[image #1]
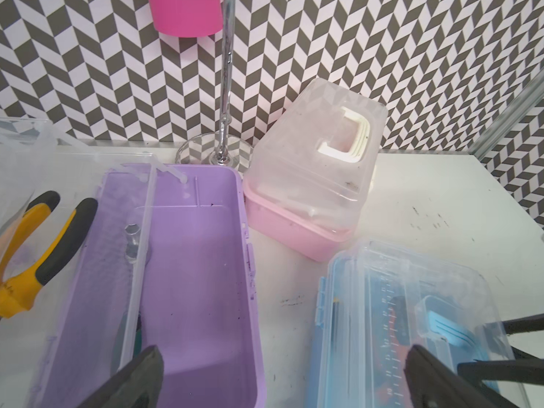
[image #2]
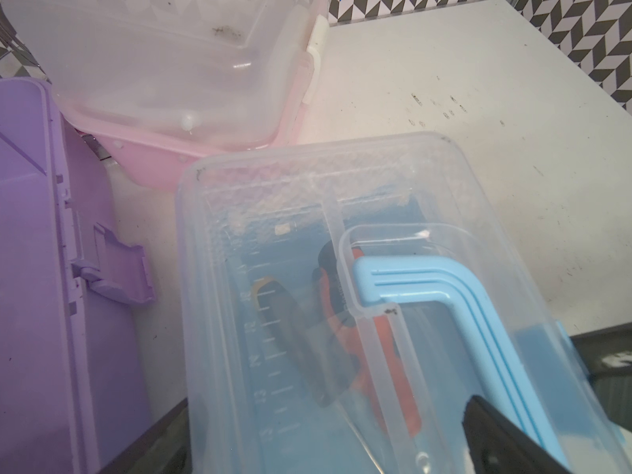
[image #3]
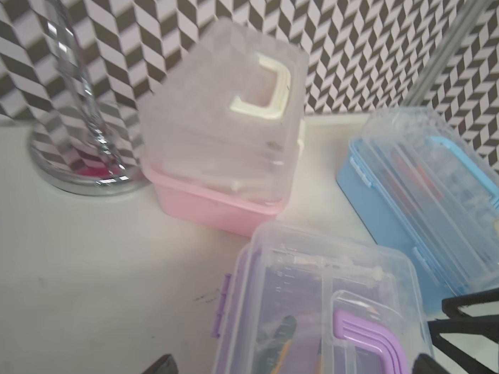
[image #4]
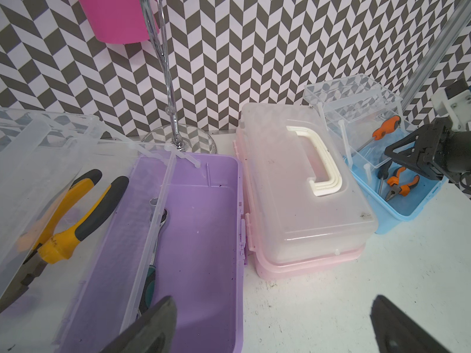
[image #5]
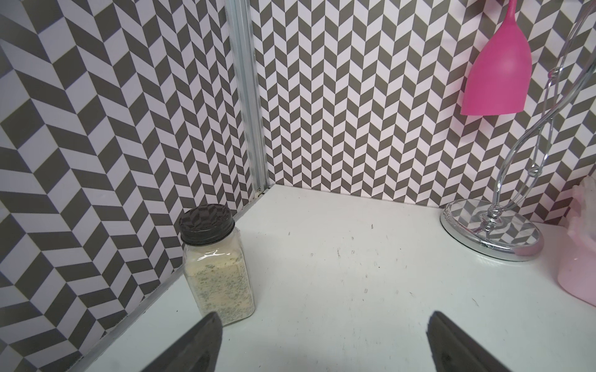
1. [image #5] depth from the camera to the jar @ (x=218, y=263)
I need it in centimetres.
Depth: 18.7cm.
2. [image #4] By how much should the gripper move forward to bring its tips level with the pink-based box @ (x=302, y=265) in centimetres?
About 12.9cm, forward only.
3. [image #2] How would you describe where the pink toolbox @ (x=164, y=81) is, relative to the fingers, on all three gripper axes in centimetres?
Move 9.5cm left, 10.0cm up and 13.3cm forward.
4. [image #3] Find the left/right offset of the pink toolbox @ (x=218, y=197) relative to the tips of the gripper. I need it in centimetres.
I'd say 6.4cm left.
